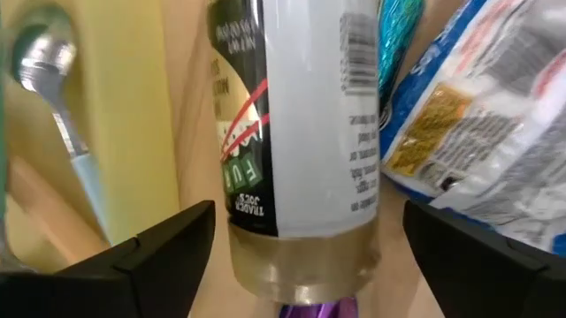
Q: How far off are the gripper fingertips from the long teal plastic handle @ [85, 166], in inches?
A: 4.0 in
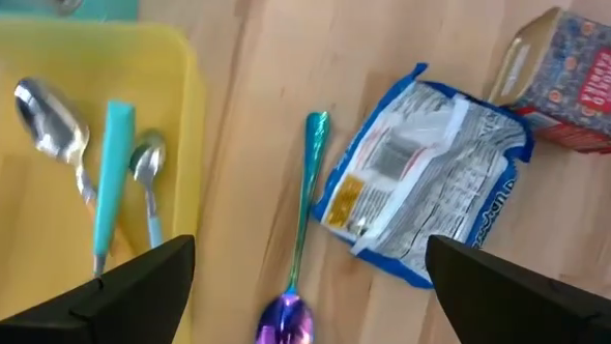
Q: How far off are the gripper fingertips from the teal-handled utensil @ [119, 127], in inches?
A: 7.2 in
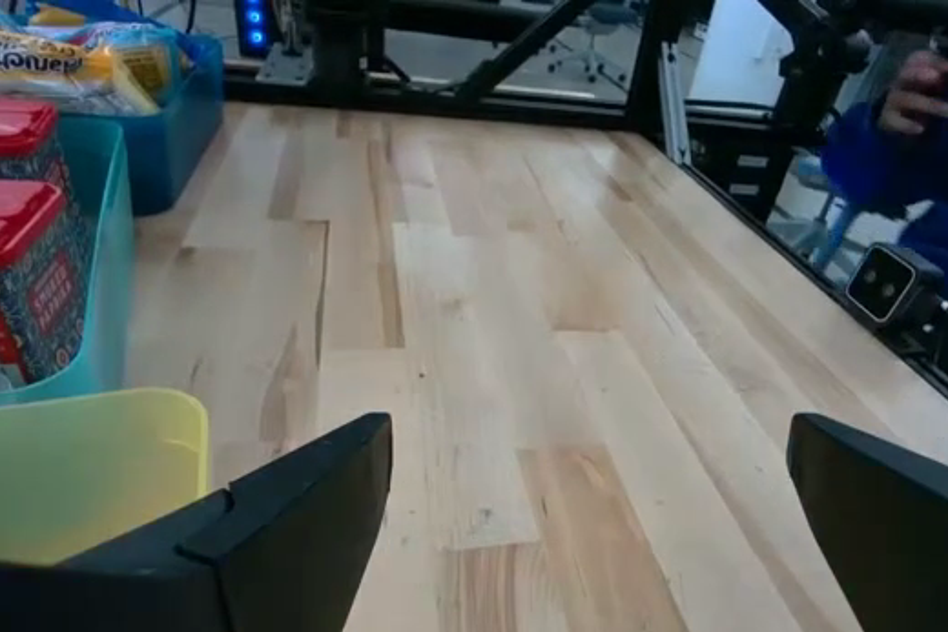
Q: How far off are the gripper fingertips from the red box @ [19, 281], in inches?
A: 8.9 in
